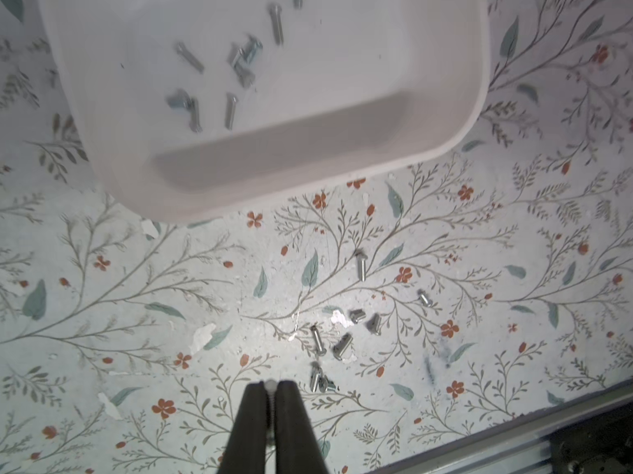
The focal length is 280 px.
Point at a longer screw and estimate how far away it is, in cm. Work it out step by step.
Position in the image: (315, 333)
Edge pixels: (312, 325), (322, 356)
Apparent size = sqrt((322 - 312)^2 + (356 - 325)^2) = 33 px
Actual size: about 2.9 cm
Distance = focal length * actual size / apparent size = 280 * 2.9 / 33 = 24.6 cm
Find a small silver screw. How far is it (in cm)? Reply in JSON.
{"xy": [181, 49], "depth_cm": 19.9}
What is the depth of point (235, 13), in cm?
20.0
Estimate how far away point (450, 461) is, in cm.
28.6
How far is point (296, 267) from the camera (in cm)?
23.7
